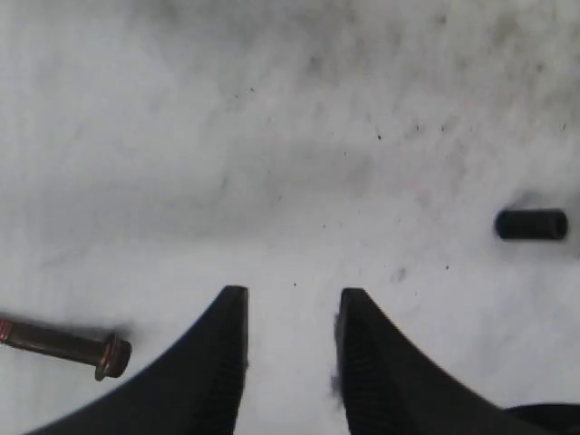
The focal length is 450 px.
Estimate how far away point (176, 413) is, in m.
0.062
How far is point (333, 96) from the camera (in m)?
0.203
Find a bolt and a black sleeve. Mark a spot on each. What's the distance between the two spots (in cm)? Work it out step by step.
Bolt: at (63, 344), depth ≈ 18.5 cm
Black sleeve: at (530, 224), depth ≈ 26.2 cm
Gap across the image ≈ 23.7 cm
Depth gap = 26.2 − 18.5 = 7.7 cm
Straight-line distance = √(gap across the image² + depth gap²) = √(23.7² + 7.7²) = 24.9 cm
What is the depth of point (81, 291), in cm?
18.9
